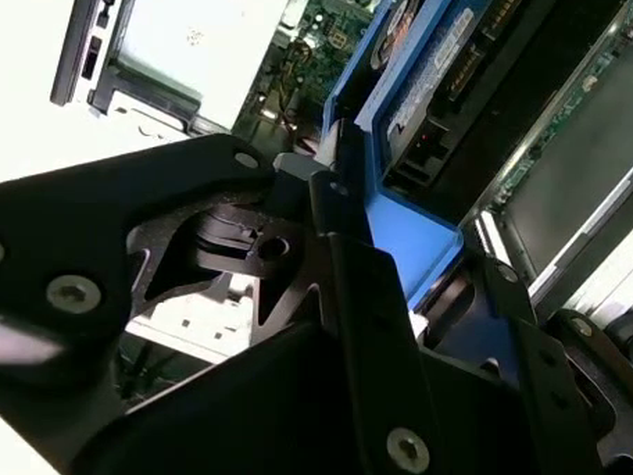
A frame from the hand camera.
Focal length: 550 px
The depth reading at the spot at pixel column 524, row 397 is 3.4 in.
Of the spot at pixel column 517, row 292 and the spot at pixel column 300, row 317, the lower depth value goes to the spot at pixel column 300, row 317.
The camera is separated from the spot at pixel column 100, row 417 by 2.7 in.
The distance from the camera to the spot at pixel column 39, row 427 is 2.6 in.
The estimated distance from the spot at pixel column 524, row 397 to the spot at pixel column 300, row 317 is 1.5 in.
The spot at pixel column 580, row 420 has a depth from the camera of 3.3 in.
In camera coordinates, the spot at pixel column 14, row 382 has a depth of 2.7 in.
